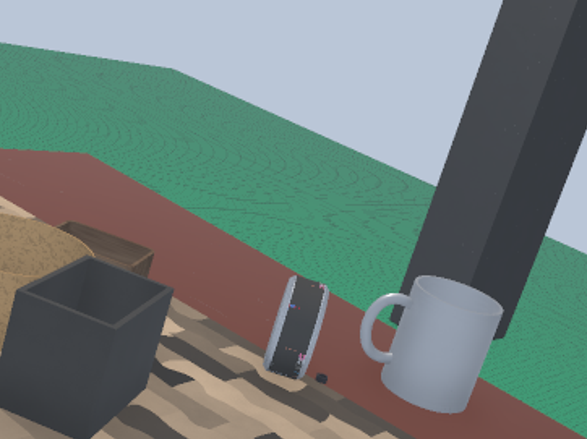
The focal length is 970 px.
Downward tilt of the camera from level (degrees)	14 deg
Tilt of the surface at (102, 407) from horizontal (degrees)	89 deg
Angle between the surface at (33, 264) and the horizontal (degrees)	88 deg
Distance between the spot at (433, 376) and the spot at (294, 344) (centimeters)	14.2 cm
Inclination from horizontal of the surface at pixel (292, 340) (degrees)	85 deg
